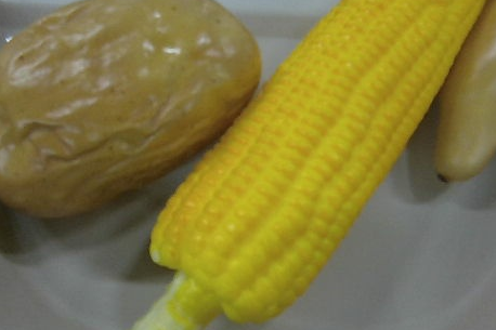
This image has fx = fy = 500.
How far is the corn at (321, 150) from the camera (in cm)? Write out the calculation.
Actual size ~ 4.6 cm
Edge pixels: (257, 96), (373, 193)
Apparent size = sqrt((373 - 257)**2 + (193 - 96)**2) = 151 px
Depth = focal length * actual size / apparent size = 500 * 4.6 / 151 = 15.2 cm
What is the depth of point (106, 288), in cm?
17.1
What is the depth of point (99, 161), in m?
0.143
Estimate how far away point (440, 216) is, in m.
0.189
